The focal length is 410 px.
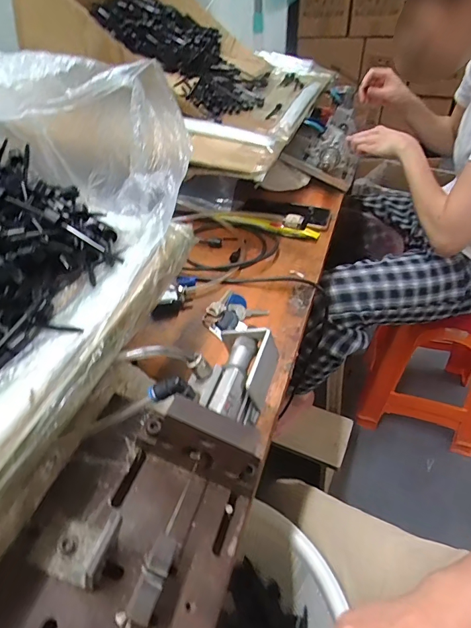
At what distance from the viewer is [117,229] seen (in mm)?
425

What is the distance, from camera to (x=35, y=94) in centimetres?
34.6

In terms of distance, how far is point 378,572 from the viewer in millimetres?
455

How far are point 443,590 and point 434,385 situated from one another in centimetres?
122.5

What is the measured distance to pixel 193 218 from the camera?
719 millimetres

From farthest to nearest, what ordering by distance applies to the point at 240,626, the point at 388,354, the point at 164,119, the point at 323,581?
the point at 388,354, the point at 240,626, the point at 323,581, the point at 164,119

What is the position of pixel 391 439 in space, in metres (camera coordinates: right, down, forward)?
(0.467, 0.374, 1.210)

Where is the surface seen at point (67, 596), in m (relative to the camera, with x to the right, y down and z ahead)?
(-0.109, 0.183, 0.262)

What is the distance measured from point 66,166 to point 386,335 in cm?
91.1

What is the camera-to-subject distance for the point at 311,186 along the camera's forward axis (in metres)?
0.85

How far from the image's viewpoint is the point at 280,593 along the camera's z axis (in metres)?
0.54

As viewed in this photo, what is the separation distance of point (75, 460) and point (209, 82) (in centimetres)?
76.3

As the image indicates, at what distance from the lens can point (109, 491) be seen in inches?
12.36

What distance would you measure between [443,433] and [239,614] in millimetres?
889

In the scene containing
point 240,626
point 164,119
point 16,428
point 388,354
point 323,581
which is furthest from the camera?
point 388,354

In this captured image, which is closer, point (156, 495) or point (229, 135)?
point (156, 495)

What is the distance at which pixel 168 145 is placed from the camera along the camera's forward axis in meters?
0.41

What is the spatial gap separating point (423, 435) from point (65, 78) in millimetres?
1232

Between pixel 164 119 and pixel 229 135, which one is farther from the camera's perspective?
pixel 229 135

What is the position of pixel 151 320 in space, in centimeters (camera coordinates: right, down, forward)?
(-11.1, 0.9, 53.5)

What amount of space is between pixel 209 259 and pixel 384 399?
0.79 meters

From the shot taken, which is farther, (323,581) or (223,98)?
(223,98)

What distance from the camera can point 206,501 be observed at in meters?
0.33
